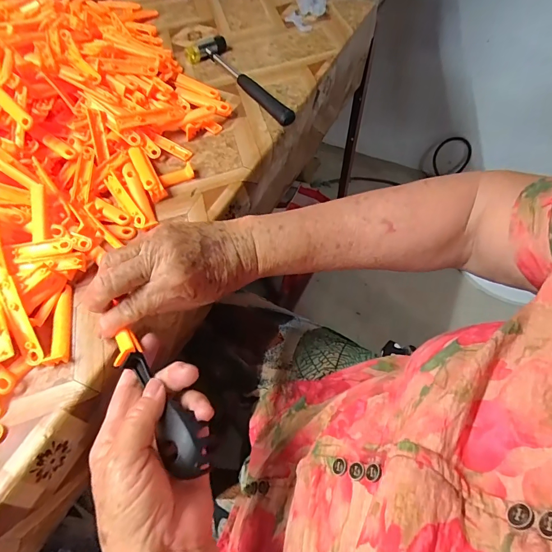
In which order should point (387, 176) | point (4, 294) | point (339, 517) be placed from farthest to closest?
1. point (387, 176)
2. point (4, 294)
3. point (339, 517)

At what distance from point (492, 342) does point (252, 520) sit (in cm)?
24.2

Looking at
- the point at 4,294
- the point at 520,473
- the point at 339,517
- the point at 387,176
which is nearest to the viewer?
the point at 520,473

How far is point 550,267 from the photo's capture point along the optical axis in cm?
25.6

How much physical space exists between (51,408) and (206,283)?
0.147 m

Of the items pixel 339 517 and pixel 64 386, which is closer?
pixel 339 517

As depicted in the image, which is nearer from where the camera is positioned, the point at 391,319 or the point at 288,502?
the point at 288,502

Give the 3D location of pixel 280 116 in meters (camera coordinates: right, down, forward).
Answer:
(0.005, -0.195, 0.458)

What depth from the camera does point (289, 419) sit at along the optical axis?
1.307 ft

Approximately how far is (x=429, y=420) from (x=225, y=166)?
33.1cm

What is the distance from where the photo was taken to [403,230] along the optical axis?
0.315 m

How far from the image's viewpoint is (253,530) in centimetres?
31.1

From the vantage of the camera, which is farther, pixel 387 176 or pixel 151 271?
pixel 387 176

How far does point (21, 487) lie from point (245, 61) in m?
0.567

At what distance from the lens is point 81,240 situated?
0.350 m

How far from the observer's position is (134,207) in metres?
0.375

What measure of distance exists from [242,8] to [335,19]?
16.8 cm

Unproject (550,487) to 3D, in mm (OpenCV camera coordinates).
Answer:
(122, 95, 167)

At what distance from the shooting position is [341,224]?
319 mm

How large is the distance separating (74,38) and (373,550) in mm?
609

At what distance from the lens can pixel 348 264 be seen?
335 mm

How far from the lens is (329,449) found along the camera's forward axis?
276 millimetres

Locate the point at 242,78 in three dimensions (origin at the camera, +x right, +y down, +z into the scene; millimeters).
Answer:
(-45, -269, 509)
